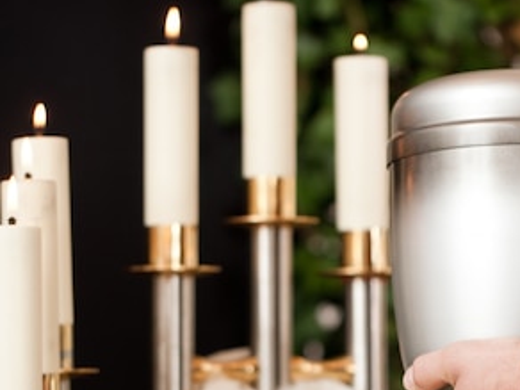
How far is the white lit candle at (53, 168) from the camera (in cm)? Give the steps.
Opposite edges: (55, 135), (62, 327)
Physical size: about 15.2 cm
Size in pixels = sqrt((62 - 55)^2 + (327 - 135)^2) = 192 px
Focal length: about 2640 px
Distance = focal length * physical size / size in pixels = 2640 * 15.2 / 192 = 209.0 cm
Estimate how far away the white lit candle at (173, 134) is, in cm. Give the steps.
Opposite edges: (170, 42), (170, 226)
Physical size: about 16.0 cm
Size in pixels = 226 - 42 = 184 px
Distance = focal length * physical size / size in pixels = 2640 * 16.0 / 184 = 229.6 cm
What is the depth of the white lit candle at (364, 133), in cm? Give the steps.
Opposite edges: (360, 54), (360, 231)
Physical size: about 15.9 cm
Size in pixels = 231 - 54 = 177 px
Distance = focal length * physical size / size in pixels = 2640 * 15.9 / 177 = 237.2 cm
